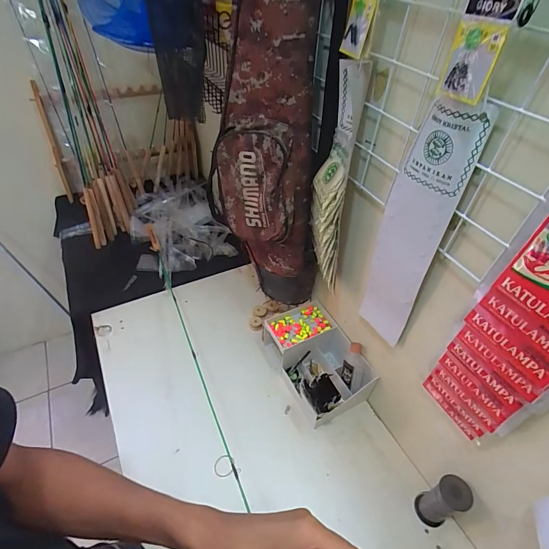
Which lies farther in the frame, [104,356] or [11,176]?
[11,176]

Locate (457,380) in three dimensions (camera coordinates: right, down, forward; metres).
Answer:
(0.249, 0.144, 0.459)

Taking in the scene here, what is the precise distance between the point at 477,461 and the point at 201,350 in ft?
1.969

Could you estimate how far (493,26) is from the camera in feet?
0.938

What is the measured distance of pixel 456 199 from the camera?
1.291ft

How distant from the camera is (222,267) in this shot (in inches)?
39.75

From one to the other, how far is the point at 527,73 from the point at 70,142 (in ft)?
3.798

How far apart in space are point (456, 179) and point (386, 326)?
28.9 cm

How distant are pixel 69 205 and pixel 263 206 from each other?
3.070ft

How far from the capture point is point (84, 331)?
881 millimetres

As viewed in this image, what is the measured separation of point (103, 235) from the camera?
1.046m

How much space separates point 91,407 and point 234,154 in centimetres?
124.2

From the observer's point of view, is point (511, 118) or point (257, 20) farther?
point (257, 20)

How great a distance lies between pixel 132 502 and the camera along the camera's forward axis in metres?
0.307

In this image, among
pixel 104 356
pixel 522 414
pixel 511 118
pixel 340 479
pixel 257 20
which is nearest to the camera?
pixel 511 118

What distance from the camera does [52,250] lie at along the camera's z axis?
1.318m

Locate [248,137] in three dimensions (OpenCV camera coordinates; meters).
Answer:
(-0.044, -0.234, 0.575)

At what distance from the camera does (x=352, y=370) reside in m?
0.703

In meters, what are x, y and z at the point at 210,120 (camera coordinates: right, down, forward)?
(-0.208, -0.503, 1.102)

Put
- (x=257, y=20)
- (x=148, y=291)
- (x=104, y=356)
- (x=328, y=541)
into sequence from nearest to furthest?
(x=328, y=541) → (x=257, y=20) → (x=104, y=356) → (x=148, y=291)

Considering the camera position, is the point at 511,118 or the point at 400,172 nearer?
the point at 511,118

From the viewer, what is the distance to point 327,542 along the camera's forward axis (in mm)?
269

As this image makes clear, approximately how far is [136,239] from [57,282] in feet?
1.866
